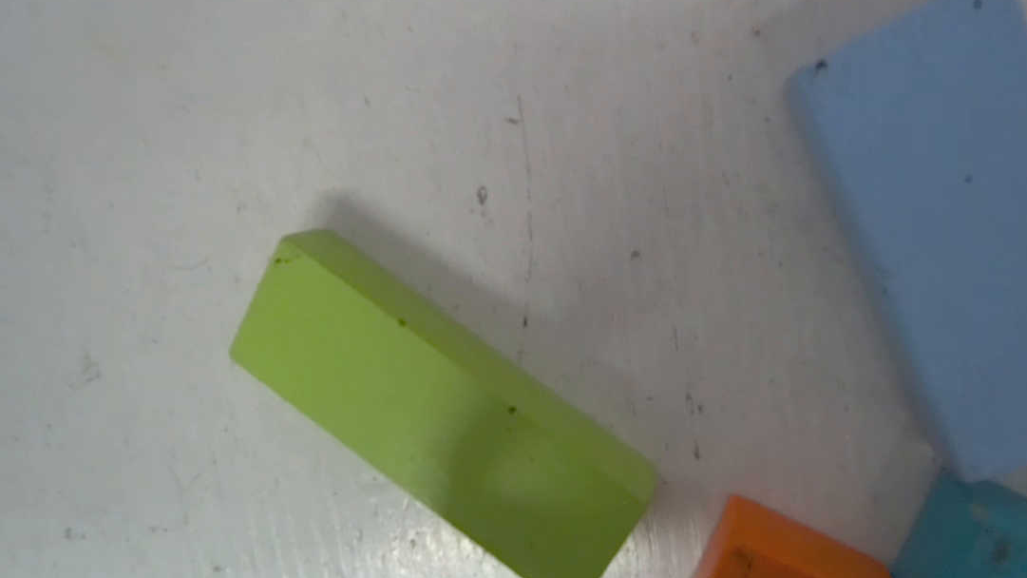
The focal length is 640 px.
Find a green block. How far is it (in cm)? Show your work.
Location: (355, 350)
Endpoints: (260, 283), (621, 545)
Span in the image = sqrt((621 - 260)**2 + (545 - 283)**2) = 446 px
Real span ~ 7.3 cm
Depth = focal length * real span / span in the image = 640 * 7.3 / 446 = 10.5 cm
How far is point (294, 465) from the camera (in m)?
0.125
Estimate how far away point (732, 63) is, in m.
0.099
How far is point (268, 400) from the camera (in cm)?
12.4
